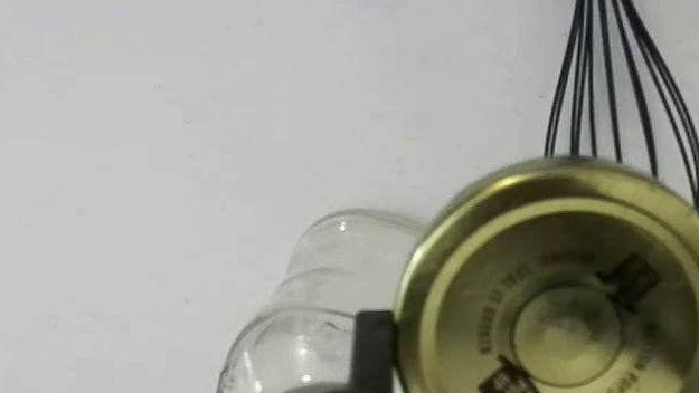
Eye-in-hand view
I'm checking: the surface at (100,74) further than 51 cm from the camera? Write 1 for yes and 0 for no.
0
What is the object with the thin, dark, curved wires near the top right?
It is a whisk.
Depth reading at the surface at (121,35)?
38.8 cm
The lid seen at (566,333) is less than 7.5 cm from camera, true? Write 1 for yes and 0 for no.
0
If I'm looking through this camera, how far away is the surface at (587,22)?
34.0 cm
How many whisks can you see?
There is one whisk.
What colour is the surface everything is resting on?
The surface is white.
